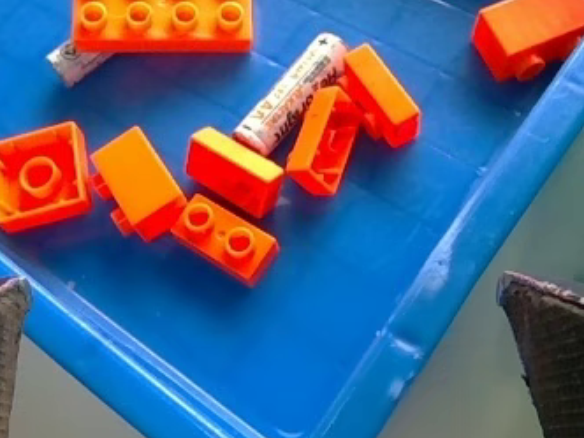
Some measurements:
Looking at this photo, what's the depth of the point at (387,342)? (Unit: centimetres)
15.2 cm
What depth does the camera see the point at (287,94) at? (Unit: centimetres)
22.1 cm
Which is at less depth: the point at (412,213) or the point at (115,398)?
the point at (115,398)
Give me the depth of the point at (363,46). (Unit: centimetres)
22.2 cm
